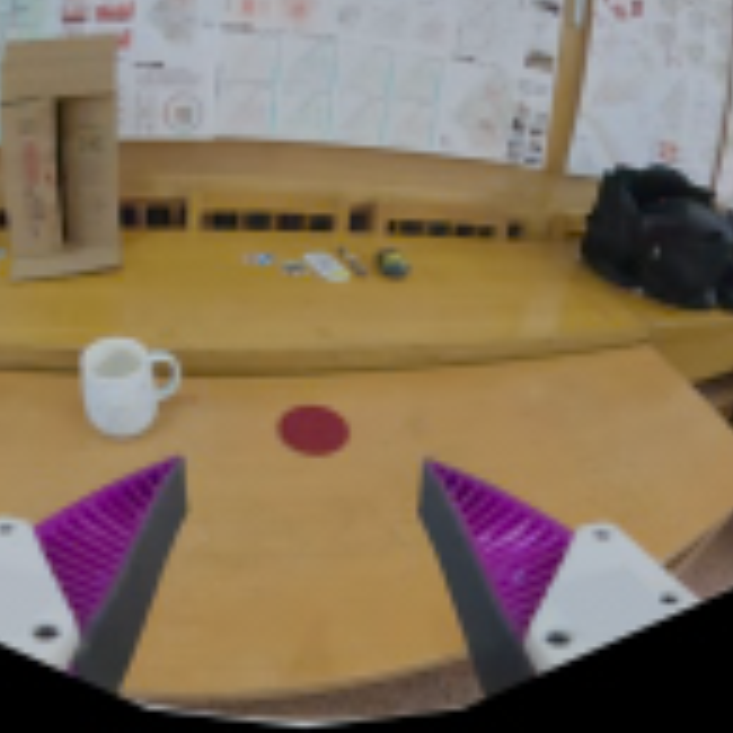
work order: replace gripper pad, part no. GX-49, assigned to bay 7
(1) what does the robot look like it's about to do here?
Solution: probably put the mug on the red disc
(2) depth from camera for the white mug located at (132, 386)
Solution: 501 millimeters
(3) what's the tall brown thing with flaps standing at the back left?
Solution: a cardboard box
(4) how far is pixel (126, 217) from the white mug located at (132, 386) in real life
Solution: 639 millimeters
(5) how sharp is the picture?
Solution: it's pretty blurry and low-res, so fine details and any small text are hard to make out.
(6) Compare the depth of the small red disc located at (312, 431) and the wooden table located at (296, 499); which is closer to the camera?
Solution: the wooden table
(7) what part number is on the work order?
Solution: GX-49
